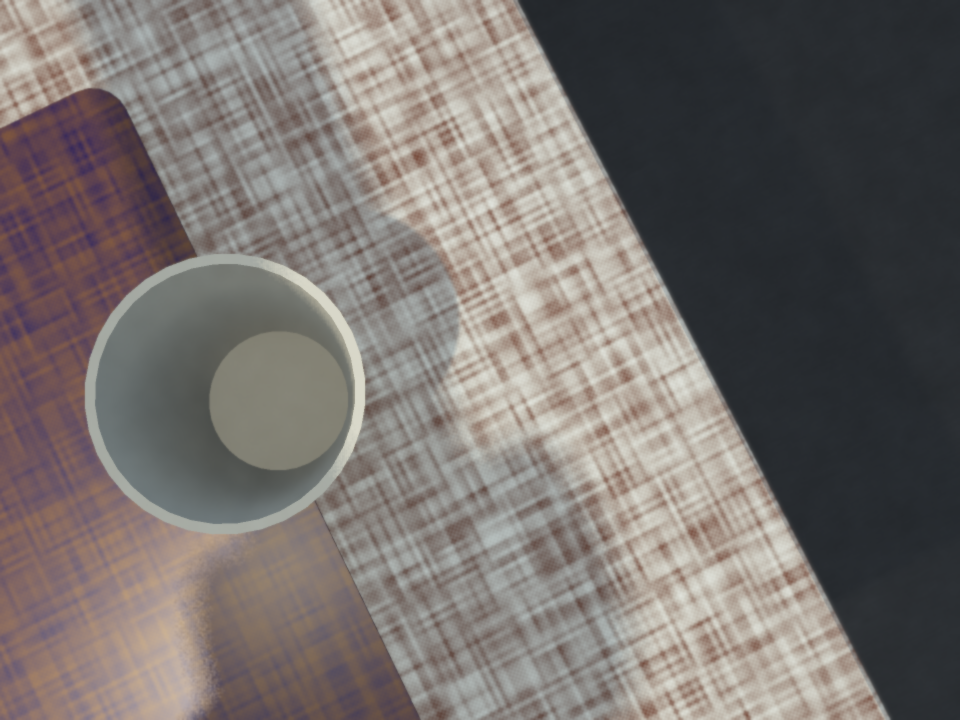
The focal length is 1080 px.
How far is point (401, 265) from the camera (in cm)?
40.8
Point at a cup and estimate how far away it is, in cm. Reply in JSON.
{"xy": [225, 394], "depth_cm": 39.9}
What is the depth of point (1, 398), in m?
0.403
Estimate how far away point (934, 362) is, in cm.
130.8
